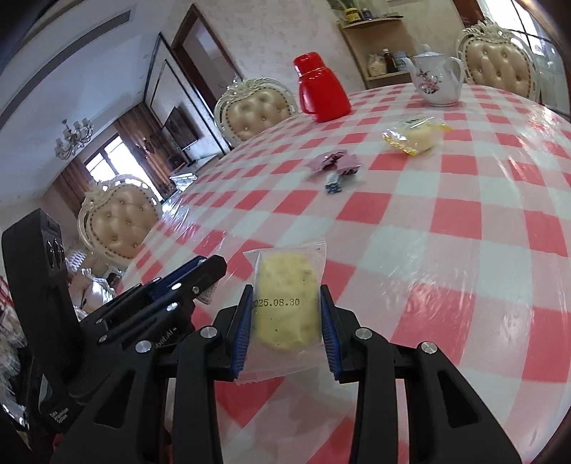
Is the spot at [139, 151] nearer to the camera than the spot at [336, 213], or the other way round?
the spot at [336, 213]

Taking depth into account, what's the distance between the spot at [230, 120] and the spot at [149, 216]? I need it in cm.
75.6 centimetres

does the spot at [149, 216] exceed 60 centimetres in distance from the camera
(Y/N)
Y

